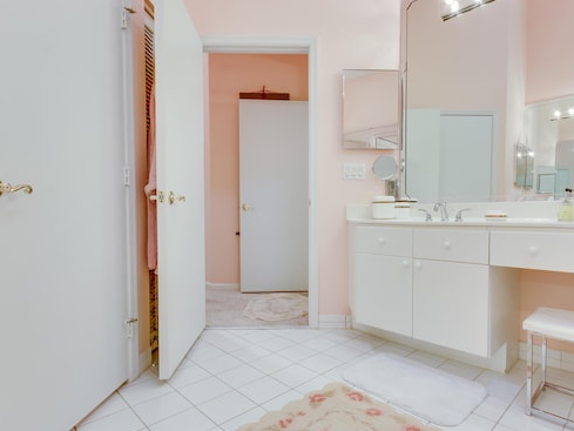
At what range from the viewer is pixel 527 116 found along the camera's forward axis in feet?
5.52

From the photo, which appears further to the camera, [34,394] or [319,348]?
[319,348]

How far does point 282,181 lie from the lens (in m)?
3.51

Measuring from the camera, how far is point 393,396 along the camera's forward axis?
1.44m

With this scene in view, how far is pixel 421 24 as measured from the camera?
2174 millimetres

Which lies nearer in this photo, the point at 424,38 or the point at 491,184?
the point at 491,184

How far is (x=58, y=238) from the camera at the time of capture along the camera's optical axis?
1.27 meters

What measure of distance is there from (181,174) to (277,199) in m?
1.75

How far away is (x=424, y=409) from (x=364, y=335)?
2.88 feet

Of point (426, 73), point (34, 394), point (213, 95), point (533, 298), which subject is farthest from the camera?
point (213, 95)

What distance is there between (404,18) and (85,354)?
2678 millimetres

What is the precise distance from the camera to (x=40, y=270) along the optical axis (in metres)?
1.19

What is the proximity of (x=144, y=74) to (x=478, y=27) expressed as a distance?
197 cm

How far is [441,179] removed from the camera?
2.06 meters

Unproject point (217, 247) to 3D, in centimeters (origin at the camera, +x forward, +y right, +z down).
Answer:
(369, -74, 35)

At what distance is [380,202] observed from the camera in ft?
6.98

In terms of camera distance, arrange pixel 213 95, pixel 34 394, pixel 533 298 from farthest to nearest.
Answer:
1. pixel 213 95
2. pixel 533 298
3. pixel 34 394

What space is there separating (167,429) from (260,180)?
2.52m

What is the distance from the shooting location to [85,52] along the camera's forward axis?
140cm

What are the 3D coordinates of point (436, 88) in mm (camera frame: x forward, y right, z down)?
(2092, 990, -835)

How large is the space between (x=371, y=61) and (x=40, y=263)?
2.22 metres

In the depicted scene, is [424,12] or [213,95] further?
[213,95]

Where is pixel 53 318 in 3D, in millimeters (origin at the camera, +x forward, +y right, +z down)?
(1233, -816, 367)
